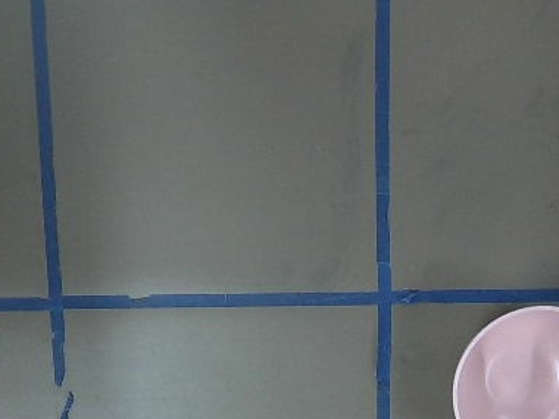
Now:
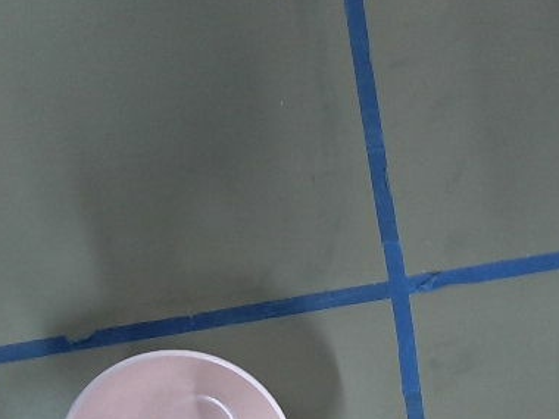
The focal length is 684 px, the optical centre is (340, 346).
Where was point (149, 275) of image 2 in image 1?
[199, 260]
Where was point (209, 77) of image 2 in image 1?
[268, 121]
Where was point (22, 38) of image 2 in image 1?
[135, 73]
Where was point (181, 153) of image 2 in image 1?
[238, 173]
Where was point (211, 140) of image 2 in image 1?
[261, 167]
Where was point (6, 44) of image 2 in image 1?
[123, 75]
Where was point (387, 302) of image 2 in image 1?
[375, 307]
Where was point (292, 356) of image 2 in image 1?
[296, 337]
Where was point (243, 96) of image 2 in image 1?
[290, 139]
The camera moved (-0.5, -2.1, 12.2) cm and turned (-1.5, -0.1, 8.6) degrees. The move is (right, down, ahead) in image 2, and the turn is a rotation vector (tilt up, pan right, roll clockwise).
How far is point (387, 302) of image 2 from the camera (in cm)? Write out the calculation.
Same point in image 1: (375, 307)
Lens distortion: small
Without the rotation = (375, 307) rotated by (1.5, 0.1, -8.6) degrees = (369, 284)
Disparity in x = 369 - 387 = -18 px
Pixels from centre = 369 - 340 = 29 px
Depth = (focal length * move right - pixels from centre * move ahead) / disparity = (684 * (-0.5) - 29 * 12.2) / (-18) = (-342 - 353.8) / (-18) = -695.8 / (-18) = 38.7 cm
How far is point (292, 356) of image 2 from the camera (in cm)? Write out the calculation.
Same point in image 1: (296, 337)
Lens distortion: small
Without the rotation = (296, 337) rotated by (1.5, 0.1, -8.6) degrees = (295, 326)
Disparity in y = 326 - 356 = -30 px
Pixels from centre = 326 - 346 = -20 px
Depth = (focal length * move down - pixels from centre * move ahead) / disparity = (684 * (-2.1) - (-20) * 12.2) / (-30) = (-1436.4 - (-244)) / (-30) = -1192.4 / (-30) = 39.7 cm
